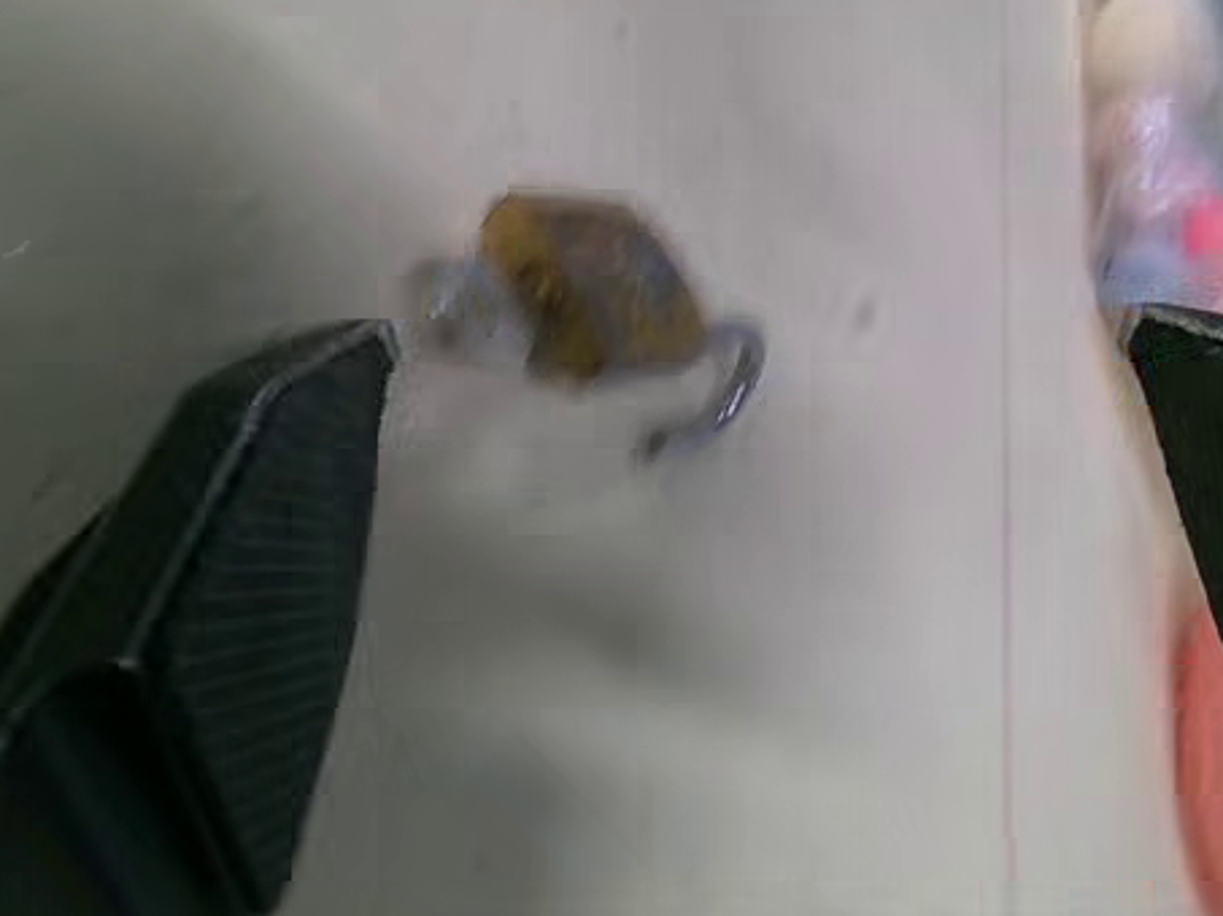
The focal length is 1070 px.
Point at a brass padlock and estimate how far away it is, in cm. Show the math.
Location: (568, 290)
Edge pixels: (561, 381), (642, 222)
Size in the image = sqrt((642 - 561)^2 + (381 - 222)^2) = 178 px
Real size: about 2.1 cm
Distance from the camera = focal length * real size / size in the image = 1070 * 2.1 / 178 = 12.6 cm
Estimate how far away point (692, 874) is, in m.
0.139
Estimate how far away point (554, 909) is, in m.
0.115
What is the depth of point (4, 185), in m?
0.079
